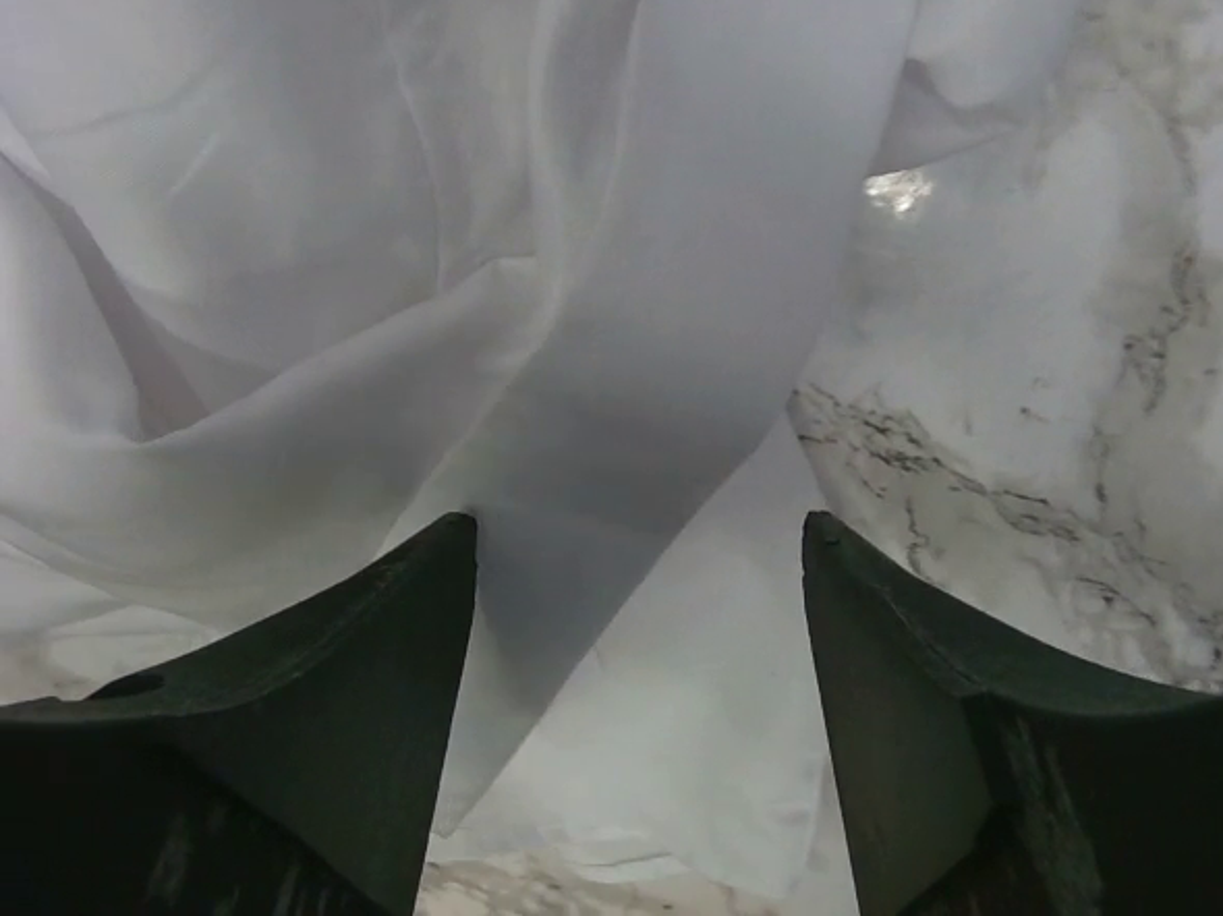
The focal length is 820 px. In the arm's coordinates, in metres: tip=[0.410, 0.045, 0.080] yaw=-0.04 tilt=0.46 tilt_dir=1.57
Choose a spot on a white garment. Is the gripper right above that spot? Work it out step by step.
White garment: at (403, 222)
Going straight down, the gripper lands at: (641, 481)
Offset right in the image ≈ -0.047 m
Offset up in the image ≈ 0.051 m
Image right, in the arm's axes = (cos(yaw), sin(yaw)) = (cos(-0.04), sin(-0.04)) = (0.999, -0.040)
Image up, in the arm's axes = (-sin(yaw), cos(yaw)) = (0.040, 0.999)
Move = offset right · image right + offset up · image up = -0.047 · (0.999, -0.040) + 0.051 · (0.040, 0.999) = (-0.045, 0.053) m
Goal = tip + move = (0.410, 0.045) + (-0.045, 0.053) = (0.365, 0.098) m
Length of the move = √((-0.045)² + 0.053²) = 0.070 m
Lined up (within 0.02 m)? 0.070 ≥ 0.02, so no
